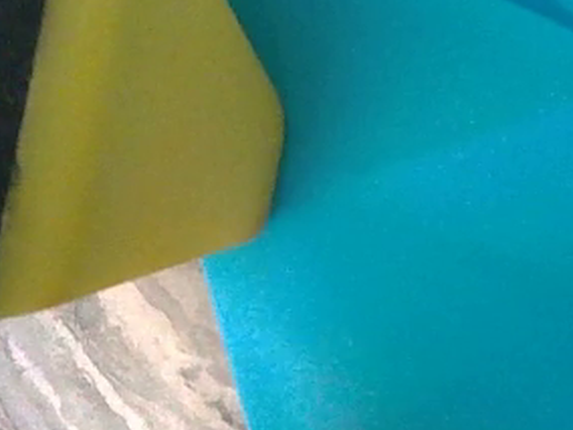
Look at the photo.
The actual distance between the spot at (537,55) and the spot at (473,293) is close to 1 in.
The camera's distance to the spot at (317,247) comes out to 3 in.
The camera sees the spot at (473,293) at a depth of 3 in.
